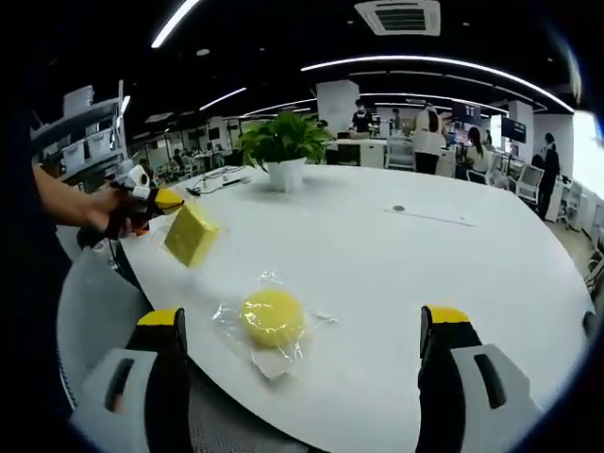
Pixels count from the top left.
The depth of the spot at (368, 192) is 71.0 cm.
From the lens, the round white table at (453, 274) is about 28.4 cm away.
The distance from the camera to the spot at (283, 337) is 20.9 cm.
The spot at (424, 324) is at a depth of 8.5 cm.
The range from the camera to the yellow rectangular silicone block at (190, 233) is 25.9 cm.
